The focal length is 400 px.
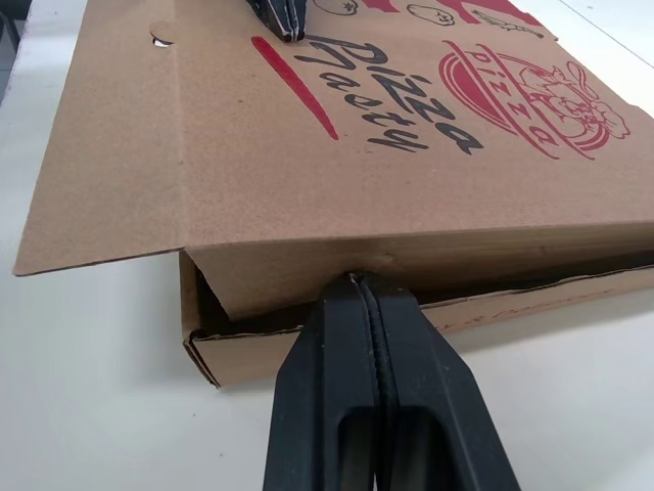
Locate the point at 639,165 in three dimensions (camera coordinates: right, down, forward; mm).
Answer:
(109, -29, 139)

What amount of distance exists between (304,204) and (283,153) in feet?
0.060

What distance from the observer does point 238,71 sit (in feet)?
0.393

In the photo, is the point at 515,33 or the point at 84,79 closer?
the point at 84,79

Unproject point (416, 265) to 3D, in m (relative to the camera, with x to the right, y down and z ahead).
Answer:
(0.022, 0.004, 0.098)

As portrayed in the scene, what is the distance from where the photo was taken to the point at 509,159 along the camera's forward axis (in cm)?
12.1

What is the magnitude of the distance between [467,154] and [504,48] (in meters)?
0.101

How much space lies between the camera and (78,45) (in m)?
0.127

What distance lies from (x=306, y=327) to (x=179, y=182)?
39mm

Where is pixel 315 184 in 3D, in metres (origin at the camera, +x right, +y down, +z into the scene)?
(-0.003, -0.014, 0.092)

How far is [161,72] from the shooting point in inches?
4.37

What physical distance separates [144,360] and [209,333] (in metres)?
0.045

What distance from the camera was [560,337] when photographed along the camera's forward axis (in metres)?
0.149

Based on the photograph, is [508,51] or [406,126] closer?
[406,126]

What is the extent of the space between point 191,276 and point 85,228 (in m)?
0.029

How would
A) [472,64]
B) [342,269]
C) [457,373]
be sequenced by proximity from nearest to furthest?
[457,373] → [342,269] → [472,64]

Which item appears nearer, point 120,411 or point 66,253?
point 66,253

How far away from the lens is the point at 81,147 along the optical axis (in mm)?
94

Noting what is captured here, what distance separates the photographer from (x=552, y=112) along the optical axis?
0.497 ft

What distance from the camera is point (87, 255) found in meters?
0.073

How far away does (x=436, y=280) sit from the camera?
10.5 cm

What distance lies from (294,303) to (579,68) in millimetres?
184

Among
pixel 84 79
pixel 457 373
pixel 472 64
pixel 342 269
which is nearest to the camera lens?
pixel 457 373
